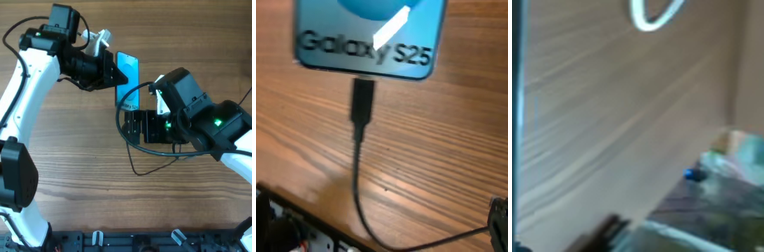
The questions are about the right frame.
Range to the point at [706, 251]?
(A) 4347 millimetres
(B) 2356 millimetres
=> B
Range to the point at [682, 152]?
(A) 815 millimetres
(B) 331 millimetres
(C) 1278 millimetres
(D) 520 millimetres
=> A
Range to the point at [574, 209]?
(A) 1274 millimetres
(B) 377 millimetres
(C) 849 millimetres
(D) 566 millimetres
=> D
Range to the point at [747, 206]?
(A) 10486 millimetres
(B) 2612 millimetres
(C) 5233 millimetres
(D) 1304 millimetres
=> B
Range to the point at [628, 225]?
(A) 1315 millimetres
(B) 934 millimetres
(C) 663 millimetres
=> C
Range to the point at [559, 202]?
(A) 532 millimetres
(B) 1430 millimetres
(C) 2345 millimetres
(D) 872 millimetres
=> A
